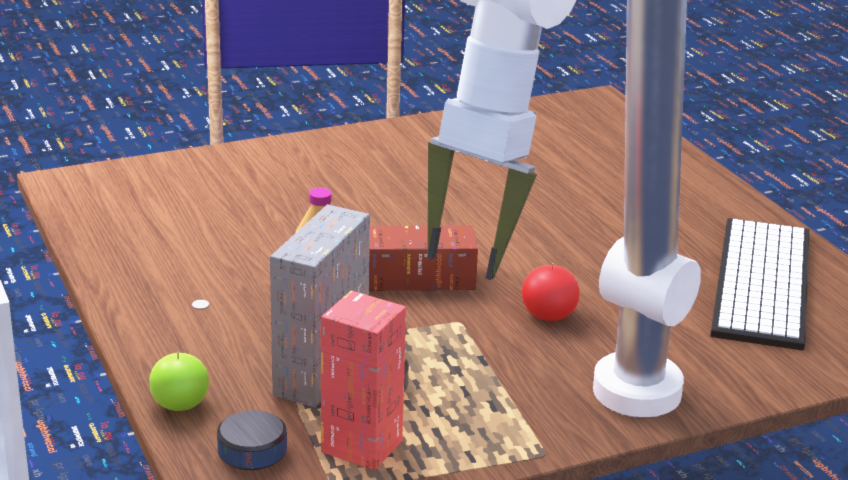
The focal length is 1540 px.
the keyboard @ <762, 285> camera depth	2.28 metres.
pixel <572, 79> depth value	4.98 metres.
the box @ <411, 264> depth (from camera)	2.24 metres.
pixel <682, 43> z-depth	1.75 metres.
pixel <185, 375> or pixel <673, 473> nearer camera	Pixel <185, 375>.
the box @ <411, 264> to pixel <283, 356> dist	0.34 metres.
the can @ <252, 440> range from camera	1.86 metres.
